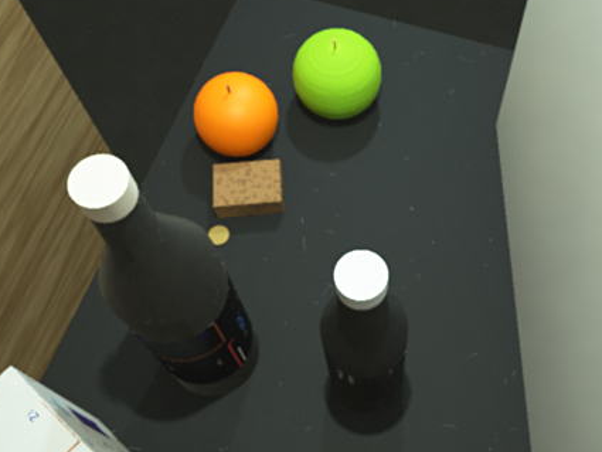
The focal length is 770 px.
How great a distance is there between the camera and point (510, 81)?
65.8 cm

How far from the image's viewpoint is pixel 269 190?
2.298 ft

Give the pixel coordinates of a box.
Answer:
[248, 189]

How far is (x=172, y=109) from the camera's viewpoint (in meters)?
1.86

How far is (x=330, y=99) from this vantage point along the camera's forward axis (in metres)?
0.70

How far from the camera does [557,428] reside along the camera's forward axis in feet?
1.69

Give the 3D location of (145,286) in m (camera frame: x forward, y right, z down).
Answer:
(0.459, -0.090, 0.035)

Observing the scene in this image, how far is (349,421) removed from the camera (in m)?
0.63

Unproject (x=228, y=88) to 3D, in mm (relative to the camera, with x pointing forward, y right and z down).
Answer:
(686, -62, -120)

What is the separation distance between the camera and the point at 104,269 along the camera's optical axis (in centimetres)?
47.3

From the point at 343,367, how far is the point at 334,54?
306 mm

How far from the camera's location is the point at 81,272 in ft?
4.74

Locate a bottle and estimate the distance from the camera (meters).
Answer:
(364,335), 0.479 meters

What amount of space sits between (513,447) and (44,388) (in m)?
0.36
